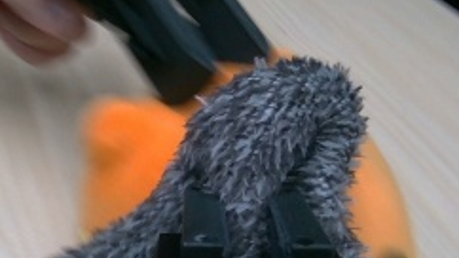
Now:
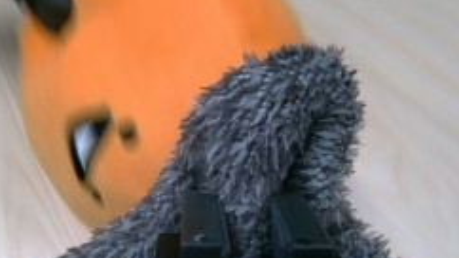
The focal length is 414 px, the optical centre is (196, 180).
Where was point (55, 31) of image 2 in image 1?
moved
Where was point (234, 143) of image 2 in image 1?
moved
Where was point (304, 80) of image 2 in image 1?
moved
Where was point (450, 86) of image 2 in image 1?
[427, 213]
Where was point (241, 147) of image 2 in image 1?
moved
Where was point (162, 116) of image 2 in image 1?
out of view
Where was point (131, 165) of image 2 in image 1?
out of view
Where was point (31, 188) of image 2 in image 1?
out of view
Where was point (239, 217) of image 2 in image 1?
moved
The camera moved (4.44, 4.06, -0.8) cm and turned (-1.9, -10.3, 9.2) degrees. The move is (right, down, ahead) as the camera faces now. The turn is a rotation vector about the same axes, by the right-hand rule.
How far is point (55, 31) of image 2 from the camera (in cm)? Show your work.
In image 1: it moved, so can't triangulate
Estimated depth ~ 15.0 cm
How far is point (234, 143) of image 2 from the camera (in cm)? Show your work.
In image 1: it moved, so can't triangulate
Estimated depth ~ 8.9 cm
